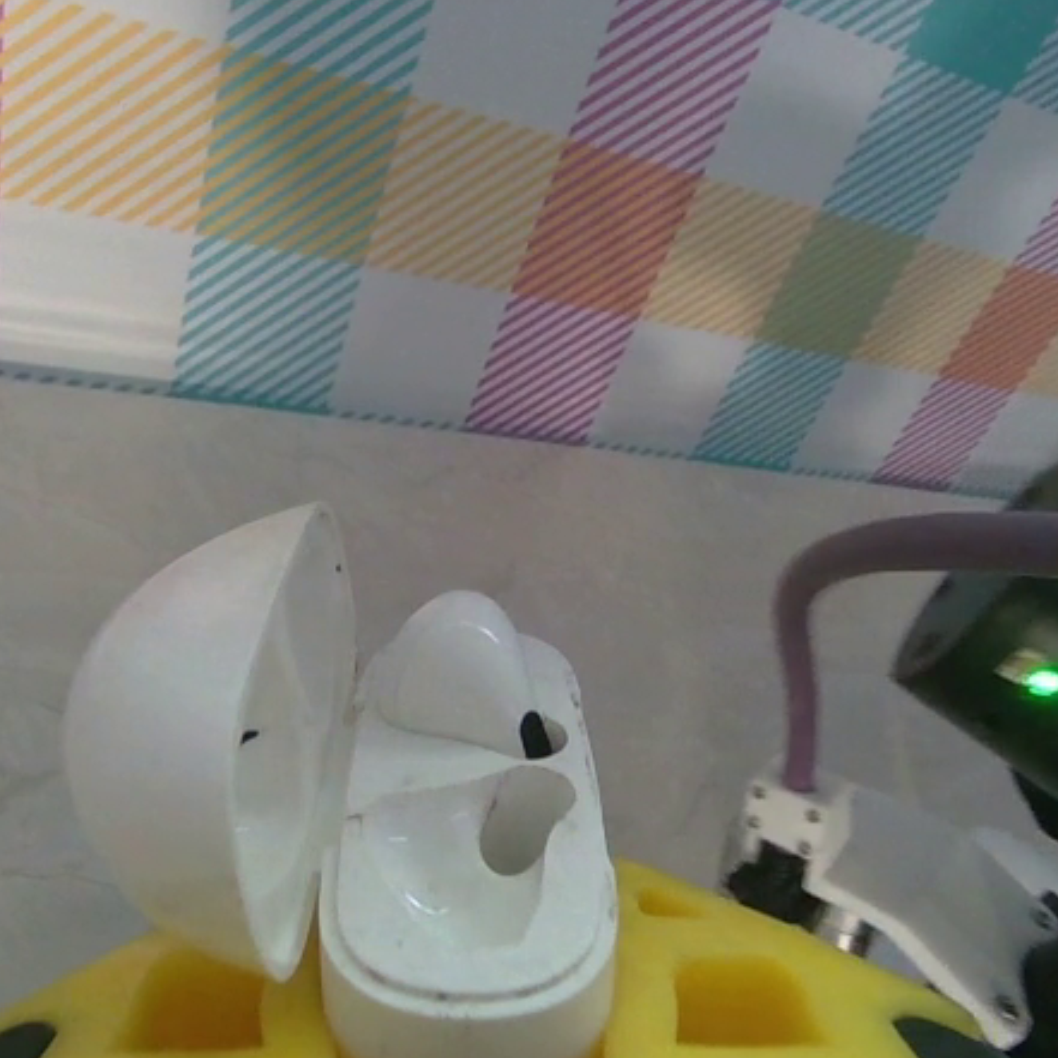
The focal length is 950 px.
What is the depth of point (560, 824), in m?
0.068
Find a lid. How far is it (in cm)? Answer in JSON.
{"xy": [212, 694], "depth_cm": 5.7}
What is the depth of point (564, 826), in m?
0.068
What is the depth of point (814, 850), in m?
0.231
